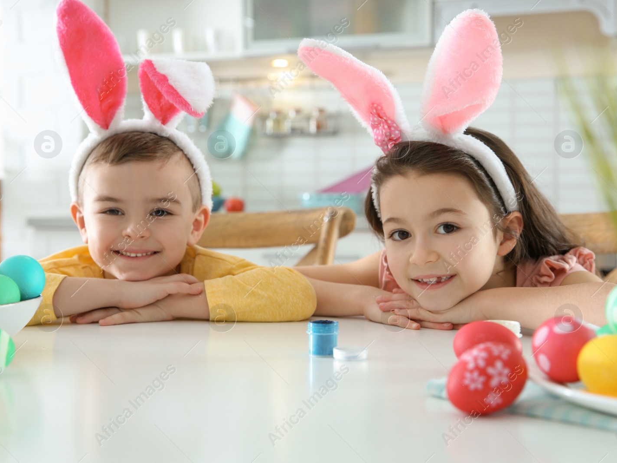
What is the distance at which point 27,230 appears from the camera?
10.6 ft

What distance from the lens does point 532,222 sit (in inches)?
45.6

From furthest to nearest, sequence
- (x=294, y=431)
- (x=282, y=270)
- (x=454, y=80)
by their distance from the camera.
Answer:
1. (x=282, y=270)
2. (x=454, y=80)
3. (x=294, y=431)

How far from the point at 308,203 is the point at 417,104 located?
0.78m

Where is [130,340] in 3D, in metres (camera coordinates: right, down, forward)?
(-0.24, 0.15, 0.82)

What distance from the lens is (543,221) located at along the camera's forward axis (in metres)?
1.17

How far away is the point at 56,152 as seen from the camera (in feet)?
10.8

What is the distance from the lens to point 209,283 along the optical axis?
1047 mm

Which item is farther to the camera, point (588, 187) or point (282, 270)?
point (588, 187)

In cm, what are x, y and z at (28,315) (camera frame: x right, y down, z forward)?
(-33, 10, 71)

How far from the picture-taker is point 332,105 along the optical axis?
3.15 meters

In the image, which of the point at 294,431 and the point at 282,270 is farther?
the point at 282,270

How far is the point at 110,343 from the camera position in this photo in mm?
791

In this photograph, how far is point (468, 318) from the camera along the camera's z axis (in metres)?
0.95

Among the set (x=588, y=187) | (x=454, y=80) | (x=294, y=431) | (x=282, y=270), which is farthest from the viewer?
(x=588, y=187)

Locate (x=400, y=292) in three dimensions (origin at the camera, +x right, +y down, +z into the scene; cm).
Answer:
(16, 11, 105)

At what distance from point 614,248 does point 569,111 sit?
152 cm

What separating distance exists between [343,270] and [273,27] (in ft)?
6.58

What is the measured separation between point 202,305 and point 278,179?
2263 mm

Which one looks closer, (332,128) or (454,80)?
(454,80)

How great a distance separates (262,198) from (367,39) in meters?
1.00

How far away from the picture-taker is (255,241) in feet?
5.36

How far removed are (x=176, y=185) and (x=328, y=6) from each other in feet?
6.73
